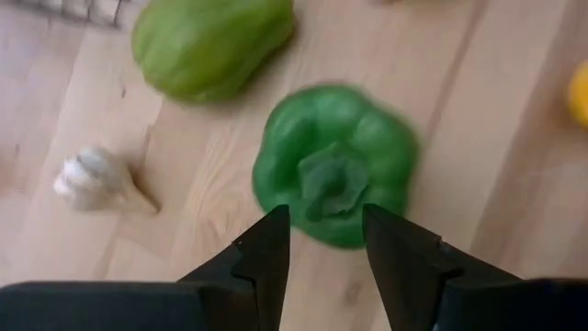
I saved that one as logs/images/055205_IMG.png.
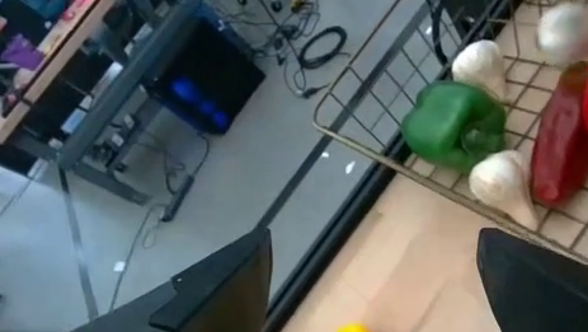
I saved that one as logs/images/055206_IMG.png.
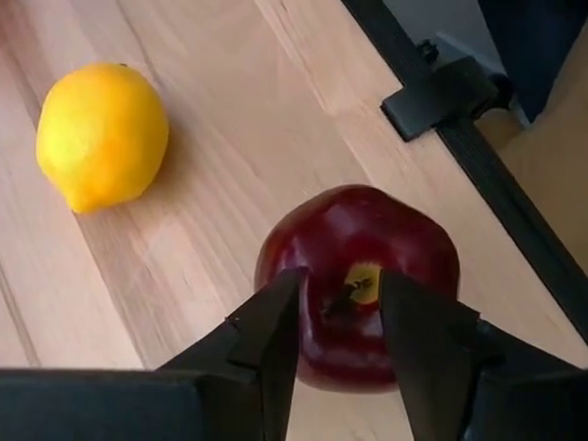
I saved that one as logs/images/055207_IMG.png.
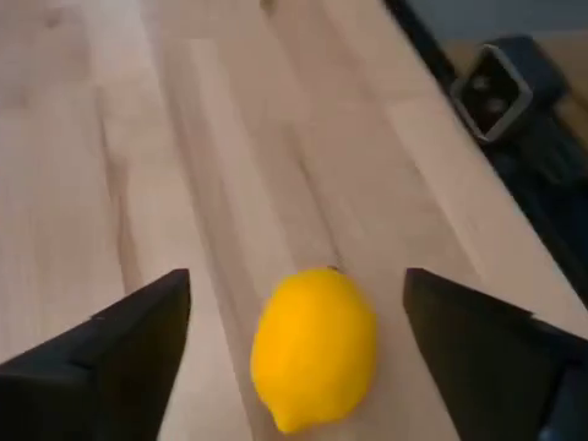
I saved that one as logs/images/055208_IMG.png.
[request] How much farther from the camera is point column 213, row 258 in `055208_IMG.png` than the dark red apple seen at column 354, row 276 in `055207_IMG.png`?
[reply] 4.1 inches
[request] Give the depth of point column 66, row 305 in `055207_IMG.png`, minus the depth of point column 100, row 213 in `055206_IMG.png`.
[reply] -111.3 inches
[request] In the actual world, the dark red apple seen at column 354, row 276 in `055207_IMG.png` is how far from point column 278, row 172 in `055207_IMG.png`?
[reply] approx. 4.0 inches
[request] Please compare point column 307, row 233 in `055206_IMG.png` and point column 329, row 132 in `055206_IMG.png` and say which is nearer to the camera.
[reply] point column 329, row 132 in `055206_IMG.png`
